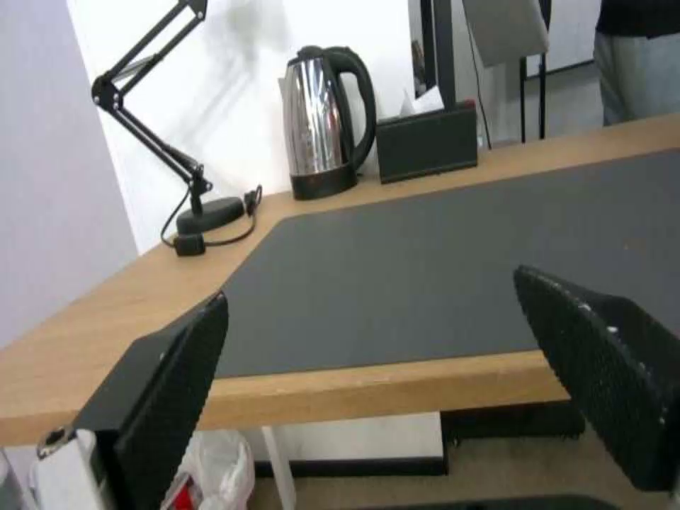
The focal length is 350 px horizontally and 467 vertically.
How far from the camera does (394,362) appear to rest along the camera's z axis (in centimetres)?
22.2

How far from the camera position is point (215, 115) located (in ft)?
2.870

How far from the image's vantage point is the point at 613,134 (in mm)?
647

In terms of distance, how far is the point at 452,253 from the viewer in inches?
13.56

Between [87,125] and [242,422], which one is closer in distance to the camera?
[242,422]

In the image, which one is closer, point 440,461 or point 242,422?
point 242,422

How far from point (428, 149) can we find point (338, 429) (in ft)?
2.804

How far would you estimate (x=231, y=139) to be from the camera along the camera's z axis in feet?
2.909

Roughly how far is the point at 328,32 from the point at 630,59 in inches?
33.20

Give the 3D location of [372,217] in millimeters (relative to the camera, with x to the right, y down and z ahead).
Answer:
(48, -49, 520)

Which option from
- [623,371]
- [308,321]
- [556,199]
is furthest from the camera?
[556,199]

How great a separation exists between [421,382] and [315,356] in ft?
0.252

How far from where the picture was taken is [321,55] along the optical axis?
2.288 feet

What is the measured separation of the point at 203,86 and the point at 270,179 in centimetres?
23.7

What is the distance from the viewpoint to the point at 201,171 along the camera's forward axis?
73.0cm

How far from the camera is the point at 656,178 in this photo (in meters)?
0.397

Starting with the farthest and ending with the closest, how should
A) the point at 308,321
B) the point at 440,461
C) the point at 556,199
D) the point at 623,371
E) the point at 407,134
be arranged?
the point at 440,461 → the point at 407,134 → the point at 556,199 → the point at 308,321 → the point at 623,371

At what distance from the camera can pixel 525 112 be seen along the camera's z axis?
272.6cm

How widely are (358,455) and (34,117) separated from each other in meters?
1.188

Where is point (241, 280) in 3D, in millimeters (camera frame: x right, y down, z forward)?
(-116, 18, 405)

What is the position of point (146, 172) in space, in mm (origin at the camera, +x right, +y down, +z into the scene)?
(-524, -179, 926)

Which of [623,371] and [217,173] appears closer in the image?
[623,371]

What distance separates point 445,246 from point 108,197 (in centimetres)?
92.3
